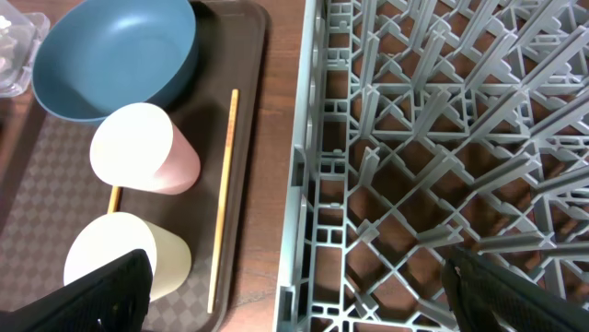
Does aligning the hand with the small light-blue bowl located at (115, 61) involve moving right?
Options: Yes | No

No

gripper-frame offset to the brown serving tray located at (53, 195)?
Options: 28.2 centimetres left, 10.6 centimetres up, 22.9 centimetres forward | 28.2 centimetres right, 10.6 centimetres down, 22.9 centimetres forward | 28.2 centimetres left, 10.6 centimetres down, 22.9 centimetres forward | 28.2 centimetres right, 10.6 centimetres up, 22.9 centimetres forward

28.2 centimetres left, 10.6 centimetres down, 22.9 centimetres forward

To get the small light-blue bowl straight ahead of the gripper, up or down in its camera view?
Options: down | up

up

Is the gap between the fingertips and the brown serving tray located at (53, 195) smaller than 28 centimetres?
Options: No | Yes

No

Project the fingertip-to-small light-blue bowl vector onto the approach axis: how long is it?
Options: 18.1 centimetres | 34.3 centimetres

34.3 centimetres

